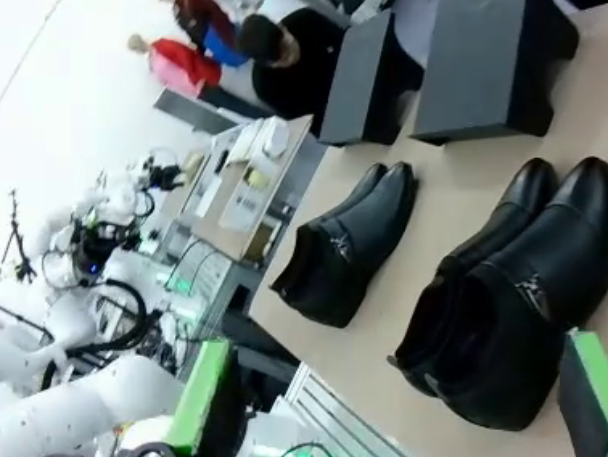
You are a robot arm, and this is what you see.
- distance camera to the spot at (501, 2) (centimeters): 67
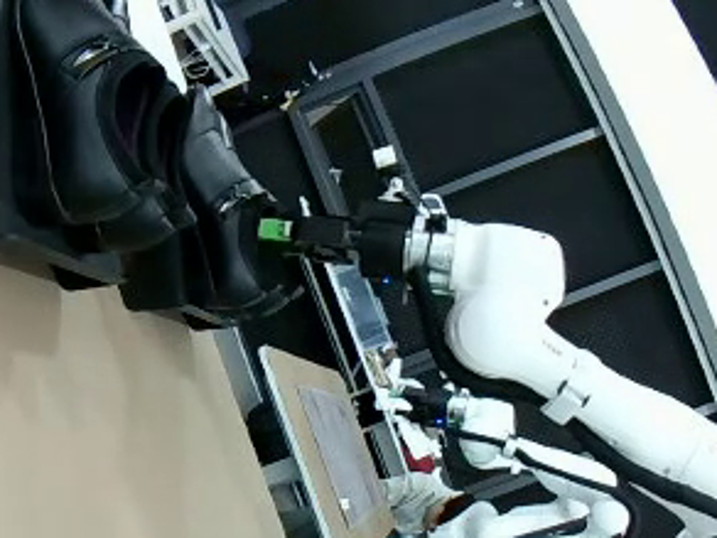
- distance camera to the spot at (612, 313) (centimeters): 485
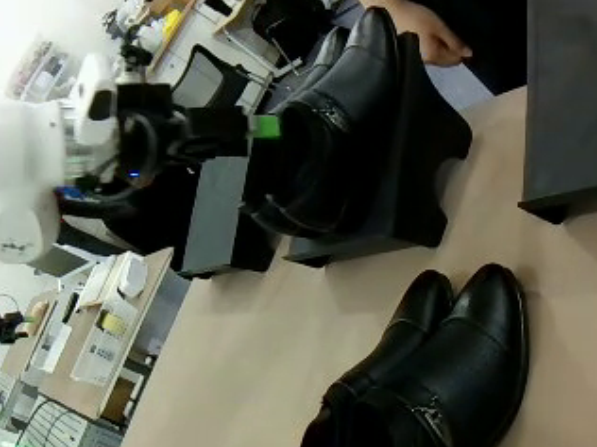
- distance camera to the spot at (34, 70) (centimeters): 517
